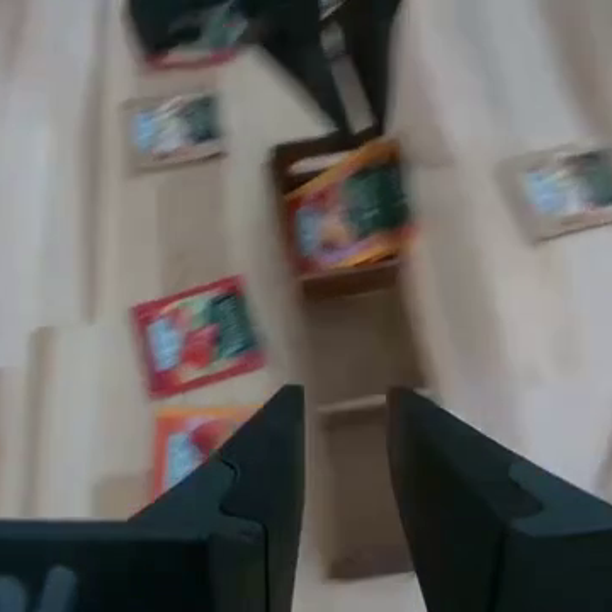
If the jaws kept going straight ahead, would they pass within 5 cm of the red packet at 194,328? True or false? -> False
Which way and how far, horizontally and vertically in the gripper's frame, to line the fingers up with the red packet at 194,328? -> Left by 0.075 m, down by 0.082 m
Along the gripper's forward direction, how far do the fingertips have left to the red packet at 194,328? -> 0.236 m
